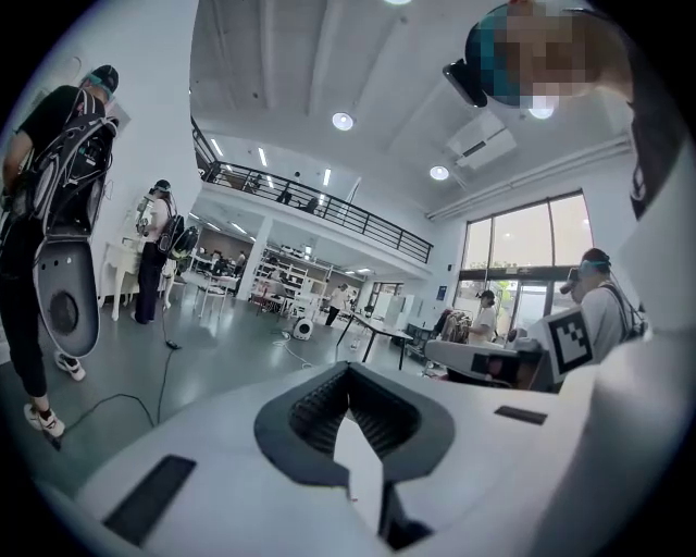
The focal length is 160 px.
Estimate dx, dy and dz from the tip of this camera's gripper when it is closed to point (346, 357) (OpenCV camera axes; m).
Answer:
(-0.036, 1.316, 2.661)

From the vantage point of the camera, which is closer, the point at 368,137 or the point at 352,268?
the point at 368,137

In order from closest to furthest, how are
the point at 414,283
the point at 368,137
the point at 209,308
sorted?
the point at 209,308, the point at 368,137, the point at 414,283

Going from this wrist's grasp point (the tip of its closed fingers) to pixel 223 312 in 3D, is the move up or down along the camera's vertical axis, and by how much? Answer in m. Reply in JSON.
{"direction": "down", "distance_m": 0.596}

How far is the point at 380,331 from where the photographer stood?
218.5cm

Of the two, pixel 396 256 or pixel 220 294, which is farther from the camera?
pixel 396 256

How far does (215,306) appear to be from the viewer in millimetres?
2961

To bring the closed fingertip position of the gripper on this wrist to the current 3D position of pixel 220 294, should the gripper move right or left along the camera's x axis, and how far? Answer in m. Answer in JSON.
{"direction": "left", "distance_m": 2.154}

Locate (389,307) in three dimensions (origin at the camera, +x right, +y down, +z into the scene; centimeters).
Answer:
(168.9, 107.7, 646.0)

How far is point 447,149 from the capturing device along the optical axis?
366.1cm

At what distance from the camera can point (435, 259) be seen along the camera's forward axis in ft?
17.69

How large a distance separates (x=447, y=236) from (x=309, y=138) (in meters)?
5.91

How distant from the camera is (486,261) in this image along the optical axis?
3.77 meters

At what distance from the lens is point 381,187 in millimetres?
5416

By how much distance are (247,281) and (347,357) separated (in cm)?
329.1

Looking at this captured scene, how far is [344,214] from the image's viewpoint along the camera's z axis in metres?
5.08

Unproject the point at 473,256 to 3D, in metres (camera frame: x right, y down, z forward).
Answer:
(3.810, -0.745, 4.252)

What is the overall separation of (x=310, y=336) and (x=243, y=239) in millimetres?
6078

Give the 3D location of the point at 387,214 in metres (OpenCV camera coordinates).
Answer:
(1.433, -2.382, 5.607)

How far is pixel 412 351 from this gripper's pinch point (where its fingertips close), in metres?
4.93

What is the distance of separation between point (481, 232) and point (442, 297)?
2397mm

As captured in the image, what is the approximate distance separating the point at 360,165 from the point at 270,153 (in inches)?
159.62

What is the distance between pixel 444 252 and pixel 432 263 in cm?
58.3

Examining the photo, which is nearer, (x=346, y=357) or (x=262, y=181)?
(x=346, y=357)

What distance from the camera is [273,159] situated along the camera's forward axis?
5879mm

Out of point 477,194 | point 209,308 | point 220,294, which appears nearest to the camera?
point 220,294

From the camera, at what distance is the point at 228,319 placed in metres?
2.63
